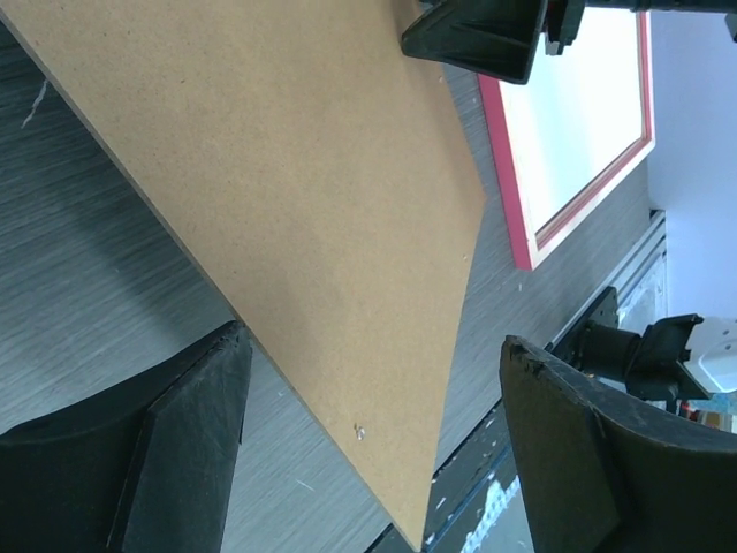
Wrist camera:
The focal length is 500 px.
**Question:** Depth-wise, the surface at column 706, row 70 or the surface at column 510, row 387: which comes first?
**Answer:** the surface at column 510, row 387

**Question:** How far does the camera sit from the surface at column 418, row 263? Give it in millimeters.
**Answer:** around 280 millimeters

**Question:** Give me the range from the camera to the surface at column 175, row 336. Give it in millimeters.
**Answer:** around 272 millimeters

